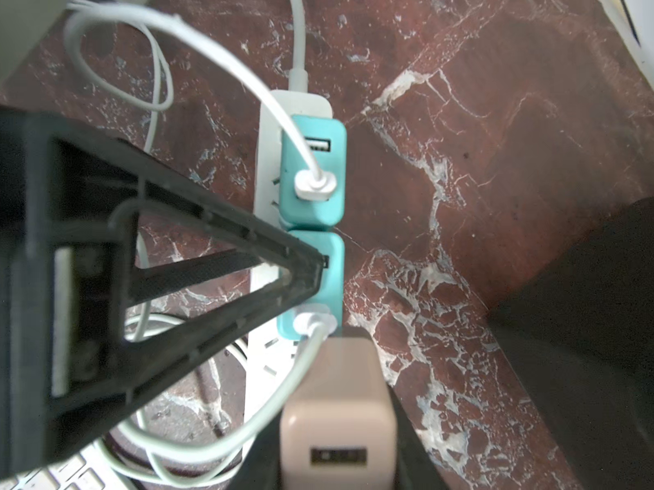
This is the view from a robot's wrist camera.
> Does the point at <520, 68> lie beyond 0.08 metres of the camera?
yes
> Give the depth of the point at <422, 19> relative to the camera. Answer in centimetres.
18.6
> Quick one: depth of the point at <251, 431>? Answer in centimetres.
7.1
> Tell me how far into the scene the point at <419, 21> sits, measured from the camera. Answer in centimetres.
18.6
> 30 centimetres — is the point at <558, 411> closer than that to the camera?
yes
